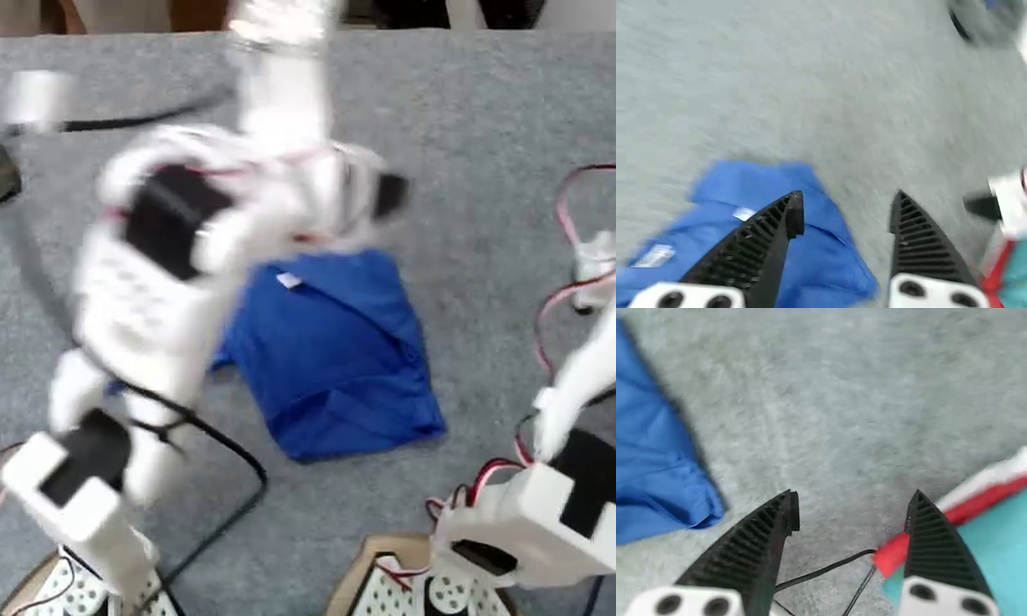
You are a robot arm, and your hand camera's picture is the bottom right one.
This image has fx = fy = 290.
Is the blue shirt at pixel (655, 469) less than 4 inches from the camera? no
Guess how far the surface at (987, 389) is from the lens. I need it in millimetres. 217 millimetres
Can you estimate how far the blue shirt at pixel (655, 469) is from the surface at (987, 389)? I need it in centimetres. 26.6 centimetres
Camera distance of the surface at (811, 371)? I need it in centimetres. 21.4 centimetres
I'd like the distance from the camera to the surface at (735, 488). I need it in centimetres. 24.6 centimetres
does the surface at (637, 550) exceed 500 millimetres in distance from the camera no
